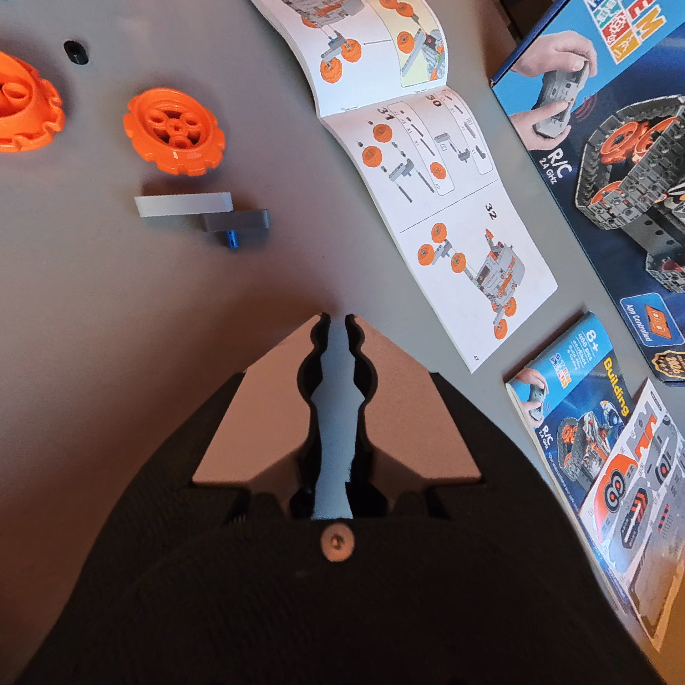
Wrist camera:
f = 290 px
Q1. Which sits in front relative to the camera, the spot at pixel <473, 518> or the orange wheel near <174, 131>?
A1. spot at pixel <473, 518>

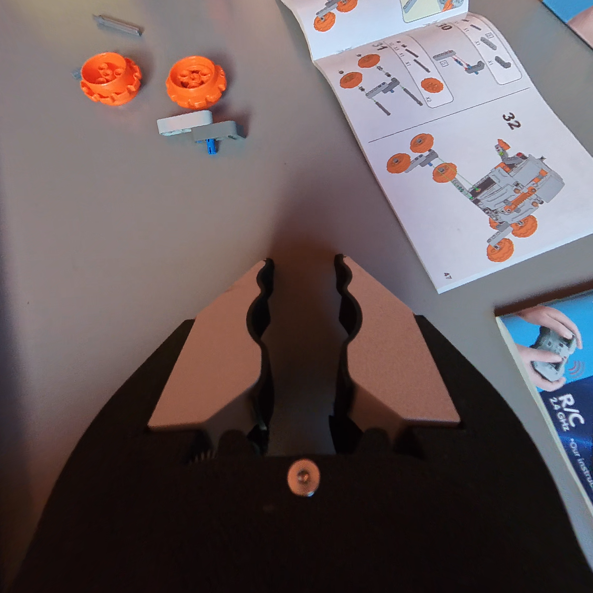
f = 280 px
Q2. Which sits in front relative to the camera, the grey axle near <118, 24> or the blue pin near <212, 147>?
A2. blue pin

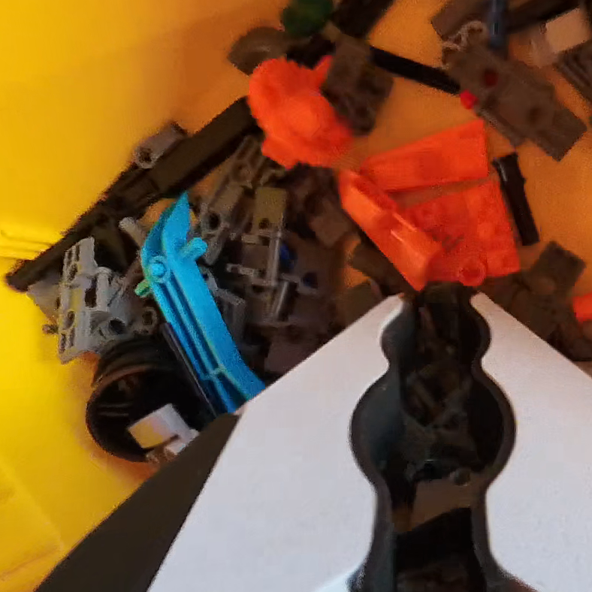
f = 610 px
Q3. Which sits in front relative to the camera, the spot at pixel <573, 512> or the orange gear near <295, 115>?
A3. spot at pixel <573, 512>

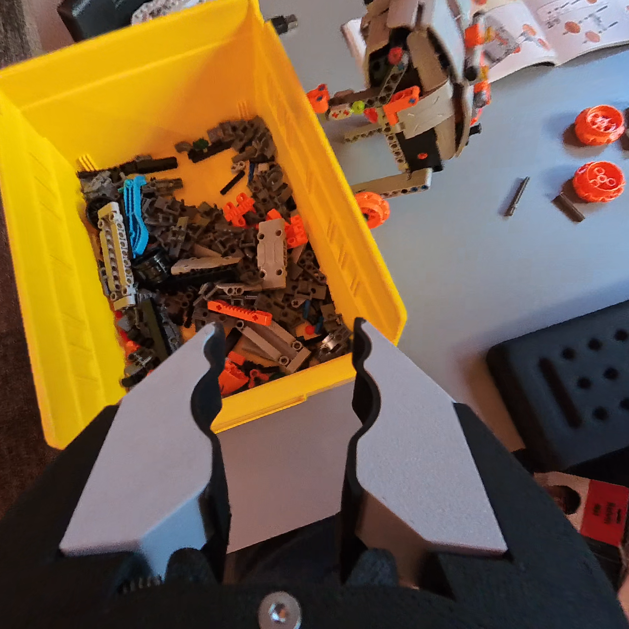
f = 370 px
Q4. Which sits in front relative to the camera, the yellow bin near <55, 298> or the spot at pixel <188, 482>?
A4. spot at pixel <188, 482>

